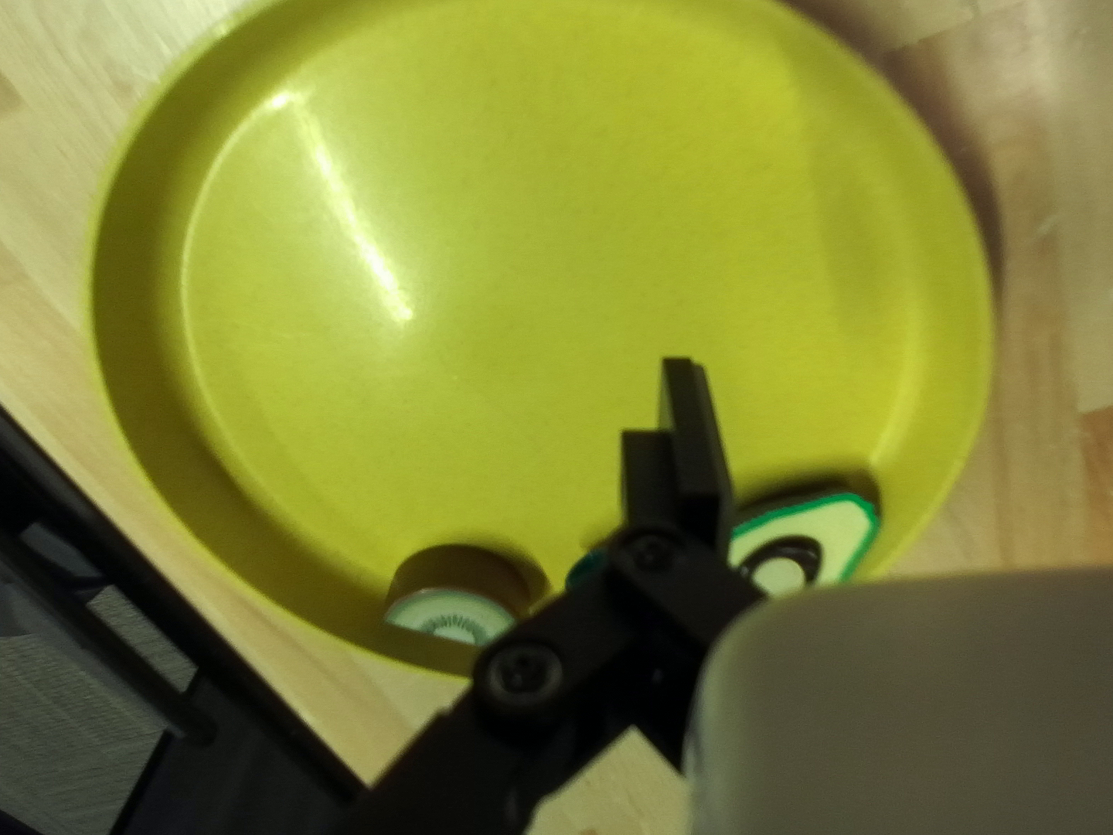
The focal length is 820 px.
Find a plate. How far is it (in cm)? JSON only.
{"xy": [481, 202], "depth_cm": 22.6}
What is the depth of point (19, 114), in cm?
21.6
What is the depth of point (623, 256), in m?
0.234
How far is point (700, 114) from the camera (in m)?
0.213
